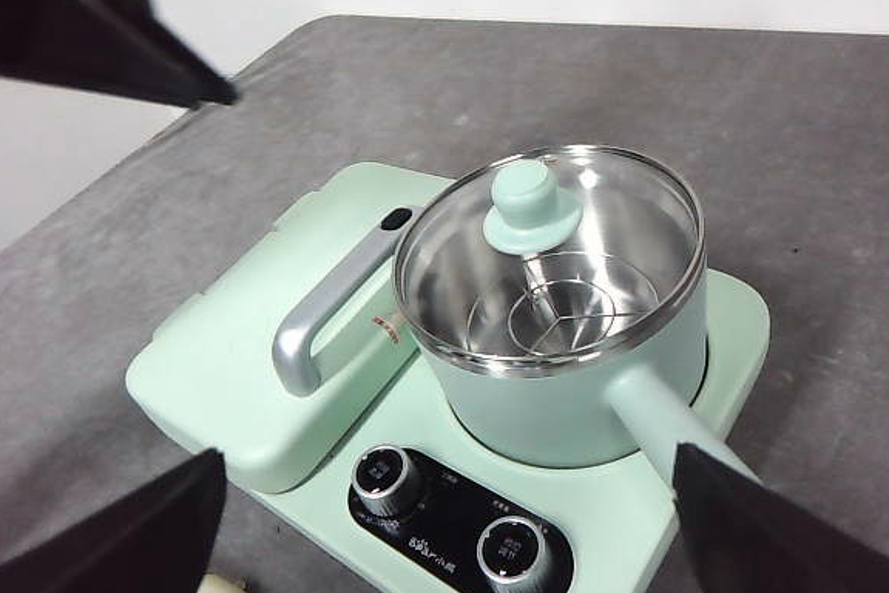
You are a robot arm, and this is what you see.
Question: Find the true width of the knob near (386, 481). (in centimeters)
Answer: 3.1 cm

